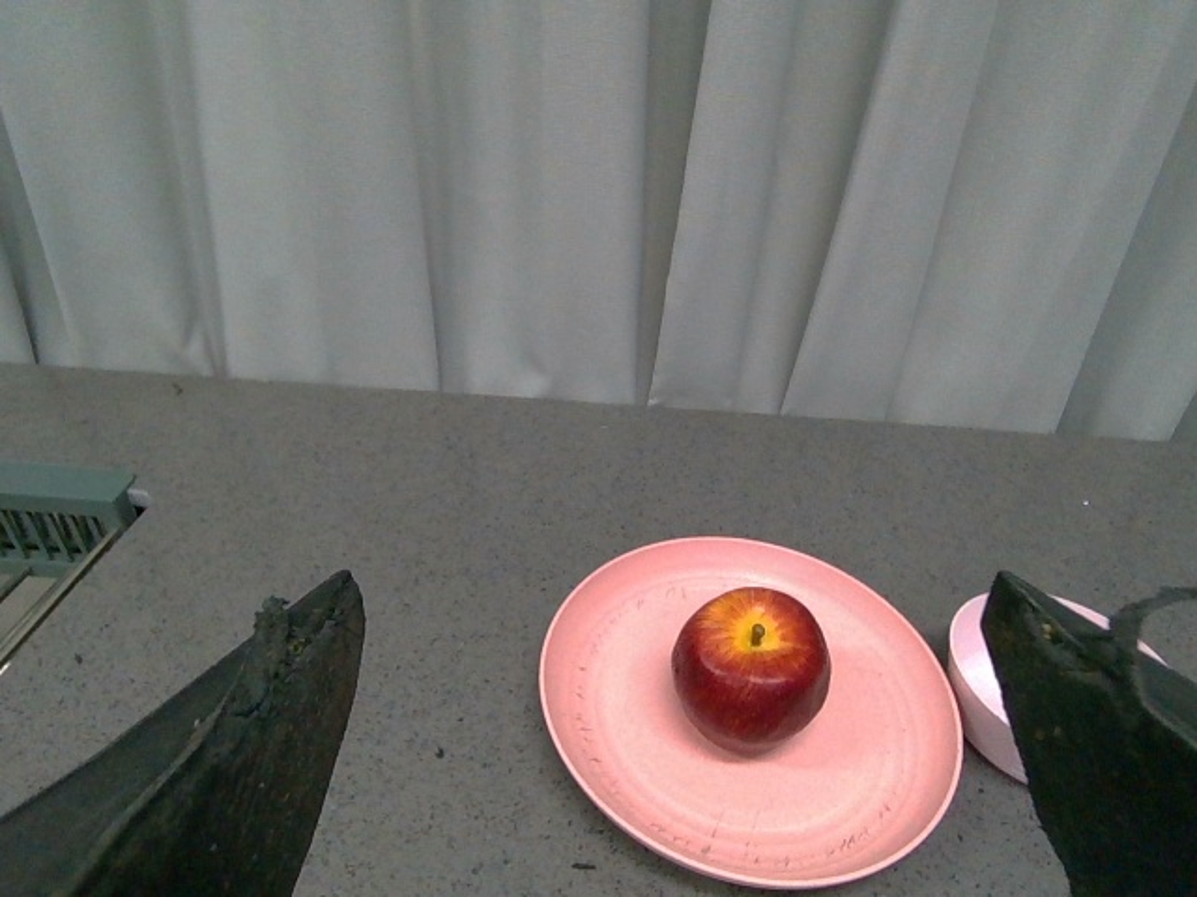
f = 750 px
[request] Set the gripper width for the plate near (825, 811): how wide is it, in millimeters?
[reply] roughly 221mm
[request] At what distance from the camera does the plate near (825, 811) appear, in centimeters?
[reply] Approximately 37.2cm.
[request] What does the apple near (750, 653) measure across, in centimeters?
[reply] Roughly 8.1cm.
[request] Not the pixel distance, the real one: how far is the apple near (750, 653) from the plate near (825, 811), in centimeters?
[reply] About 9.0cm apart.
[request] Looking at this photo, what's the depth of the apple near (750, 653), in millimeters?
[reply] It's 367mm away.
